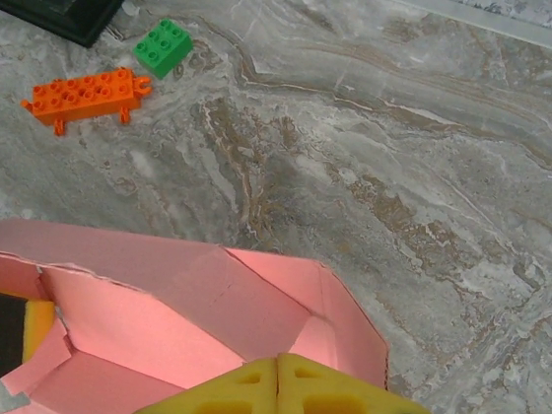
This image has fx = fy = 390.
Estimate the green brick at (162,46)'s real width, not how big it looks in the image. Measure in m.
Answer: 0.050
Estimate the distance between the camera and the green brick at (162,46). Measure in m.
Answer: 0.358
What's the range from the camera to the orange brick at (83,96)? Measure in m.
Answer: 0.351
